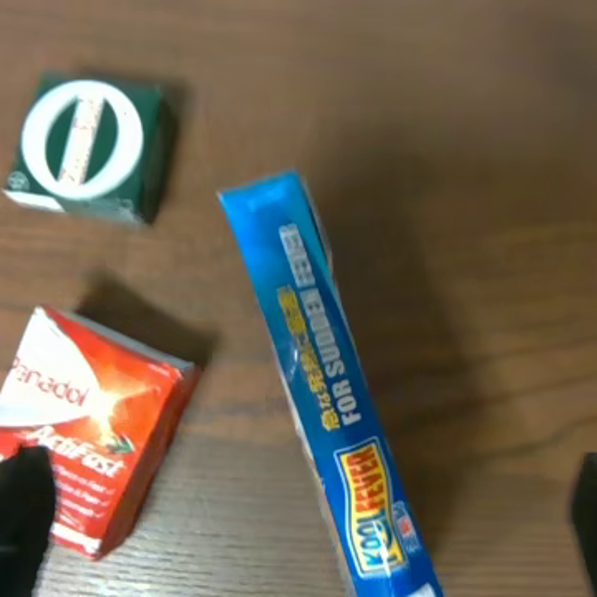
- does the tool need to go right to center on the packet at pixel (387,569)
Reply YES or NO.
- YES
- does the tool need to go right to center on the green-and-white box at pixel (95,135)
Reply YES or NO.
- NO
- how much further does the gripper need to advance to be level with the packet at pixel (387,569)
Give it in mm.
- about 34 mm
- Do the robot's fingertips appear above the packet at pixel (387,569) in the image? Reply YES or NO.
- YES
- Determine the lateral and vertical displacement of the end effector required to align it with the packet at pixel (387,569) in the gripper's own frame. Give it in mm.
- right by 21 mm / down by 62 mm
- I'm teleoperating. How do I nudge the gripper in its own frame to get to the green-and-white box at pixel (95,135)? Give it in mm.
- left by 101 mm / up by 36 mm / forward by 182 mm
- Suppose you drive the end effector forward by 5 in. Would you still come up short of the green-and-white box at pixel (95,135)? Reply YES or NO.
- YES
